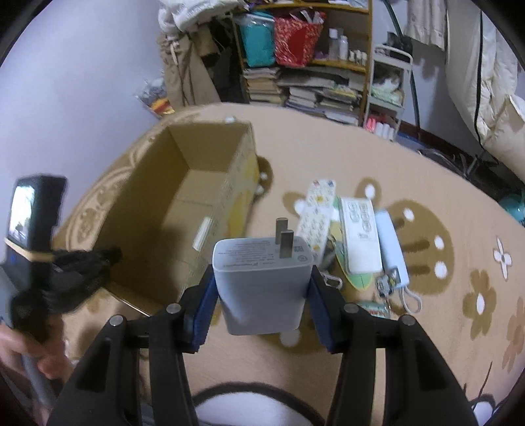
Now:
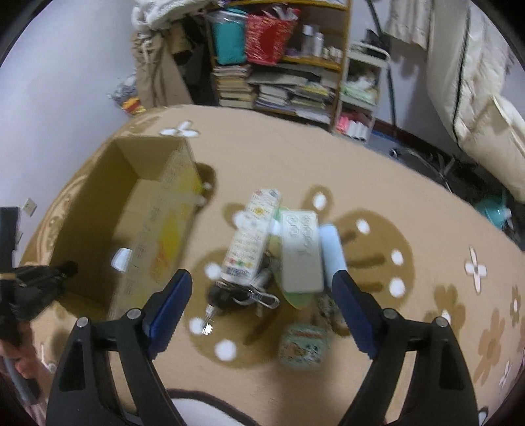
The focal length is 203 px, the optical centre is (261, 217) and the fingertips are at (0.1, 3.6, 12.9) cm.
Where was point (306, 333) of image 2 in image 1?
[371, 311]
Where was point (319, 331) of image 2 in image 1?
[382, 308]
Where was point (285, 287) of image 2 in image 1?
[350, 268]
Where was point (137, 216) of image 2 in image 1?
[190, 204]
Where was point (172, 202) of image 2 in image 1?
[240, 184]
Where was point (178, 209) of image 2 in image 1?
[243, 193]
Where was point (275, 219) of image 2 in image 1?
[333, 206]
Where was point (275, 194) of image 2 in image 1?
[332, 184]
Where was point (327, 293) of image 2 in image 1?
[386, 274]
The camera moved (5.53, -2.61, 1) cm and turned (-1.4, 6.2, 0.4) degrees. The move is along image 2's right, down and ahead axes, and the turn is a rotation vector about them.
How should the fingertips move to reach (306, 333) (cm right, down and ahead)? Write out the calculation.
Same point in image 1: (371, 311)
Lens distortion: too large to triangulate
Depth ≈ 19.2 cm
Right of the camera ≈ 5.0 cm
Down from the camera ≈ 12.7 cm
From the fingertips = (right, down, depth) - fingertips = (5.0, 12.7, 19.2) - (0.1, 3.6, 12.9) = (4.9, 9.1, 6.3) cm
If I closed now, would that point be between the fingertips? no
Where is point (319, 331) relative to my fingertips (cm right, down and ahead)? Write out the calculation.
Same point in image 1: (382, 308)
Lens distortion: too large to triangulate
Depth ≈ 19.2 cm
Right of the camera ≈ 6.4 cm
Down from the camera ≈ 12.5 cm
From the fingertips = (right, down, depth) - fingertips = (6.4, 12.5, 19.2) - (0.1, 3.6, 12.9) = (6.3, 8.9, 6.3) cm
If I closed now, would that point be between the fingertips? no
